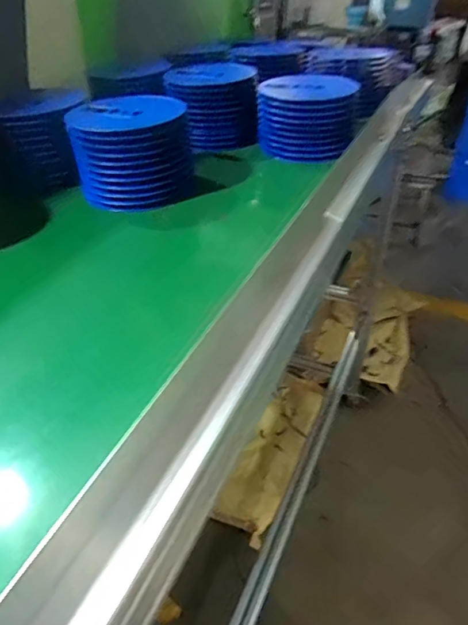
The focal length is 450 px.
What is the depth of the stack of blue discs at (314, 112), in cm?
84.3
